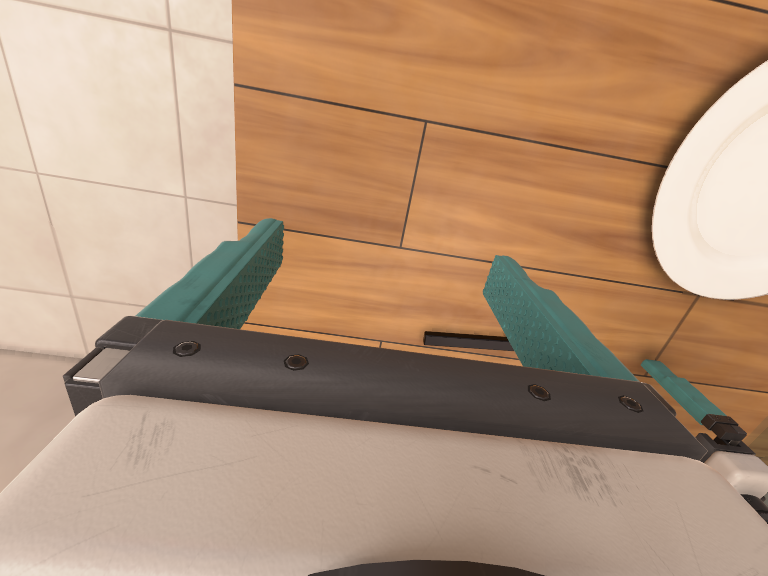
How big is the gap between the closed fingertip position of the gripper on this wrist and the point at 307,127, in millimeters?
215

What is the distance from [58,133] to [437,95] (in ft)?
4.22

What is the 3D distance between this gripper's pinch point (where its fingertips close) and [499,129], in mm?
230

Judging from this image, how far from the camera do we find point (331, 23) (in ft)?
0.97

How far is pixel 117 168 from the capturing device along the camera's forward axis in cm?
108.7

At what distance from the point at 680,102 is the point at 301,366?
43.4 cm

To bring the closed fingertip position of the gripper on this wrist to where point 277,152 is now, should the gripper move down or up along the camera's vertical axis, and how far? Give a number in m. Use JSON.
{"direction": "up", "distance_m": 0.118}

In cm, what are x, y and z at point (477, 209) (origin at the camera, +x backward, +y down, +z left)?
(-37.0, -8.4, -10.0)

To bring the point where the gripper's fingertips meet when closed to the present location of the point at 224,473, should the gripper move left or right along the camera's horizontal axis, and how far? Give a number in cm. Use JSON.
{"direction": "left", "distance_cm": 2.3}

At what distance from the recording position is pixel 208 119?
3.366 ft

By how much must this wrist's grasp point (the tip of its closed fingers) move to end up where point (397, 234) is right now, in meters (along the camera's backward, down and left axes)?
(-0.197, -0.043, -0.013)

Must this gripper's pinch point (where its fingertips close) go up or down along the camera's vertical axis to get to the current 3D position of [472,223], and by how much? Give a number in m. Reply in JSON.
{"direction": "up", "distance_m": 0.055}

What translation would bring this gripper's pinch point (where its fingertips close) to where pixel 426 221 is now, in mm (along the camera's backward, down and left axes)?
(-190, -56, -44)

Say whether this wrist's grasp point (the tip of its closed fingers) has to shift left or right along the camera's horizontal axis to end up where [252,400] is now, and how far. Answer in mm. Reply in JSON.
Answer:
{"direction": "left", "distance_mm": 25}

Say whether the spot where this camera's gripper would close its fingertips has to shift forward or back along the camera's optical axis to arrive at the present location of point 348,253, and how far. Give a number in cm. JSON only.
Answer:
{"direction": "forward", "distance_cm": 20.6}

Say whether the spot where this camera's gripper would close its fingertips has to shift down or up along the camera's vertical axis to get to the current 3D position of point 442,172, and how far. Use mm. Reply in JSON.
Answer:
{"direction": "up", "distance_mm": 102}

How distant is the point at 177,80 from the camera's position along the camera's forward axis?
0.98 metres

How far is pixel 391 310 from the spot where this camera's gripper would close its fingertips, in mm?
246

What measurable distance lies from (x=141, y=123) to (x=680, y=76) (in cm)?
125.7

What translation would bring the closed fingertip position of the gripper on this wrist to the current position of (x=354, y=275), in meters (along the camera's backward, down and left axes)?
(-0.219, 0.001, 0.037)
